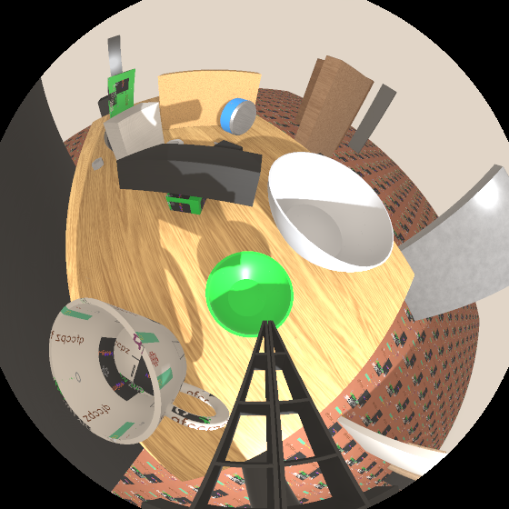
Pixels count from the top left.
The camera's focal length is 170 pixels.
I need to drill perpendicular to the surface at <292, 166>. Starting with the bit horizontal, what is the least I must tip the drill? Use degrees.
19 deg
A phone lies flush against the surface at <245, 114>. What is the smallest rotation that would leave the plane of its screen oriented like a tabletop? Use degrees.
90 deg
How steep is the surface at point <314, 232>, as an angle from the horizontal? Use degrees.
0 deg
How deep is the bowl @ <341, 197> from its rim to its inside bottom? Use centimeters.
7 cm
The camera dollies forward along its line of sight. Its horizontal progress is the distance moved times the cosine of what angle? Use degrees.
63 deg
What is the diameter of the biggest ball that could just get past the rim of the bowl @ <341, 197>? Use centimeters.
16 cm
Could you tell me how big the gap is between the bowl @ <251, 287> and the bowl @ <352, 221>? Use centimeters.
2 cm
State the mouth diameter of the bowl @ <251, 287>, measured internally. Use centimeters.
8 cm
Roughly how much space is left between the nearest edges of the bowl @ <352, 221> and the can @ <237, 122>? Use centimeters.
17 cm
